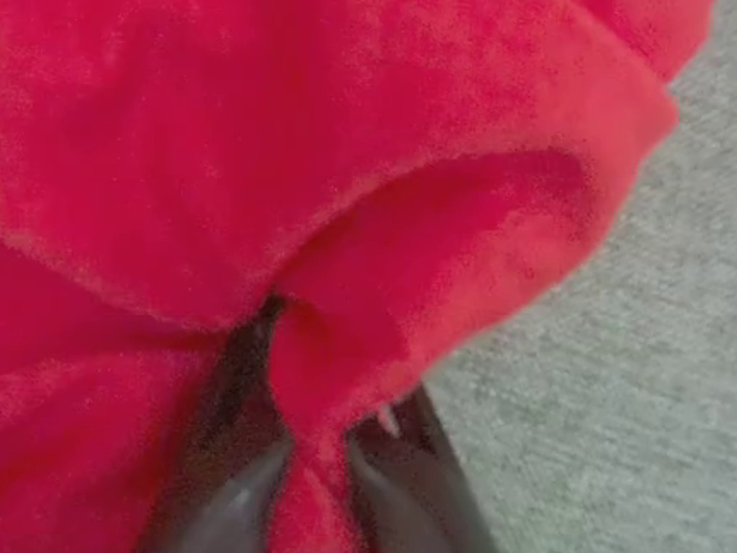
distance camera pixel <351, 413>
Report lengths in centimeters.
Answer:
8.0 cm
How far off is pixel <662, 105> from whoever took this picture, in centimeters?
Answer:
9.1 cm
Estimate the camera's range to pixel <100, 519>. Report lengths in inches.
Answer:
3.6 in
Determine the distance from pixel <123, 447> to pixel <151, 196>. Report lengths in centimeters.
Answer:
2.8 cm
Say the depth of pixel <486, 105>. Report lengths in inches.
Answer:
3.2 in
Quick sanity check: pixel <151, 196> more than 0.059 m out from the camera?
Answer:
yes
